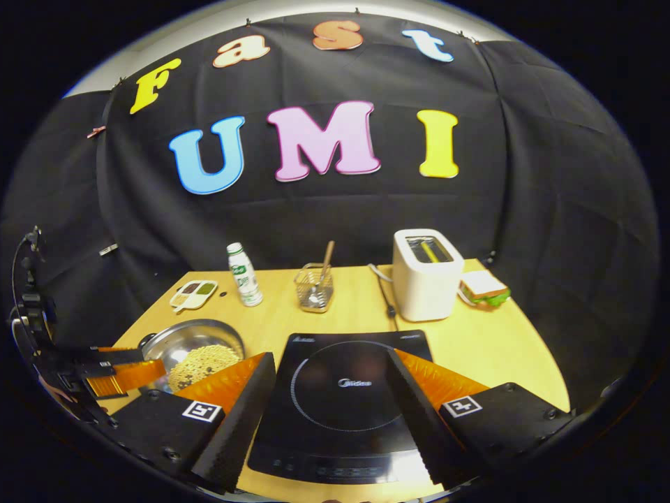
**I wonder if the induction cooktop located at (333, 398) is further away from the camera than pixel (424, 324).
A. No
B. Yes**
A

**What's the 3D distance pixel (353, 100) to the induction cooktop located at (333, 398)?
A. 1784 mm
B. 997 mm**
B

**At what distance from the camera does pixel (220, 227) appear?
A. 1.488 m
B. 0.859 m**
B

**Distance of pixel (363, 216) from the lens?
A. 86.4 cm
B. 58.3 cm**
A

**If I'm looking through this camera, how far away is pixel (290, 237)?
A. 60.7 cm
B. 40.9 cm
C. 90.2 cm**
C

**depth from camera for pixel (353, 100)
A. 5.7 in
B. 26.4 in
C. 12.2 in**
B

